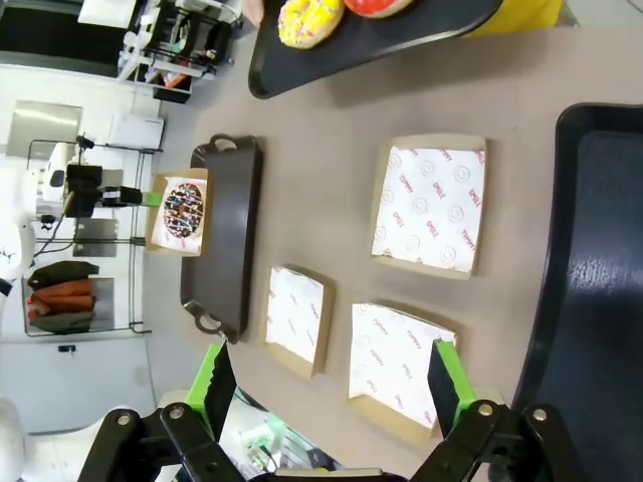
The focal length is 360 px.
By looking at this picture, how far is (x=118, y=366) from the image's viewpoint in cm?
347.4

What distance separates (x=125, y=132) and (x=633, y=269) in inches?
162.43

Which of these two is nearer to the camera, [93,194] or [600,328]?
[600,328]

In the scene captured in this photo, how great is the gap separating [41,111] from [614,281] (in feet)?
13.648

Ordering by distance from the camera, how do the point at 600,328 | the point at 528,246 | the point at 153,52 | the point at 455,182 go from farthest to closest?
1. the point at 153,52
2. the point at 455,182
3. the point at 528,246
4. the point at 600,328

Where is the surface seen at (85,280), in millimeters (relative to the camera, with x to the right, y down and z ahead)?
(-2357, 310, 3088)

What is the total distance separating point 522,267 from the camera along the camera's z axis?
0.320 meters

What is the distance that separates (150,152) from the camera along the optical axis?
3680 millimetres

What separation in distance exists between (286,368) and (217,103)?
603 mm

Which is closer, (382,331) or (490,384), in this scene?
(490,384)

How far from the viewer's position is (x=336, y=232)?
0.504m

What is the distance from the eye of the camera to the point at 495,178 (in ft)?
1.119

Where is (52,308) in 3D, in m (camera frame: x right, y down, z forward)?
(-2.604, 0.572, 2.802)

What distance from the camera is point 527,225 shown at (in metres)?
0.316

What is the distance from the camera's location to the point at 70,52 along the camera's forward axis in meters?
2.649

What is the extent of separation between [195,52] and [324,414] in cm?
278.5

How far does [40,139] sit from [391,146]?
3825mm

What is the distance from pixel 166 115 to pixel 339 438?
12.797 ft

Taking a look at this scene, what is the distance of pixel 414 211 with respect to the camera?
0.410 meters

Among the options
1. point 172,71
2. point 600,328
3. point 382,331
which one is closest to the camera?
point 600,328

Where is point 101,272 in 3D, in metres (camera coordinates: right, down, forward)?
(-2.349, 0.246, 3.384)

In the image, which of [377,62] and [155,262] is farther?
[155,262]

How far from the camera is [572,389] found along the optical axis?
0.268 m
